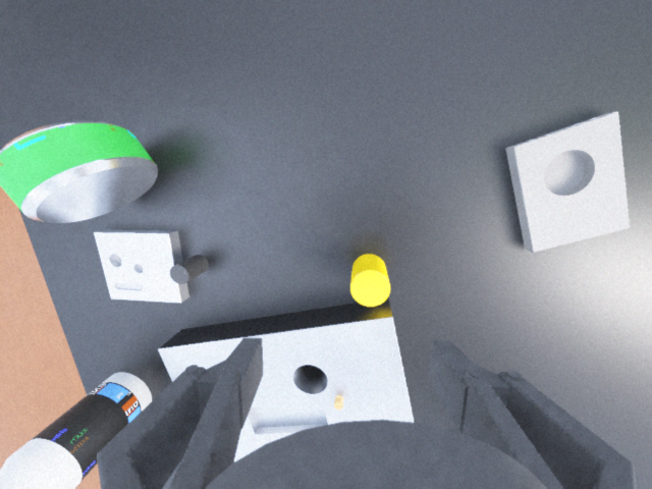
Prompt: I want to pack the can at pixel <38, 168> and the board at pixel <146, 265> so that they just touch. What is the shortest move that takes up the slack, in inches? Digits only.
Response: 0.8

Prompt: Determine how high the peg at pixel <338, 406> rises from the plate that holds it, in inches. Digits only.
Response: 0.3

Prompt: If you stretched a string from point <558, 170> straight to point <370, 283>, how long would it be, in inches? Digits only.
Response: 6.2

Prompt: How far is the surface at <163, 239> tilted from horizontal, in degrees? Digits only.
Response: 2

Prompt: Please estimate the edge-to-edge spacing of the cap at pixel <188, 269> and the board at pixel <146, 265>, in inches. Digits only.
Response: 0.3

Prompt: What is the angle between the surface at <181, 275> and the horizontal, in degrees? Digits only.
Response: 1

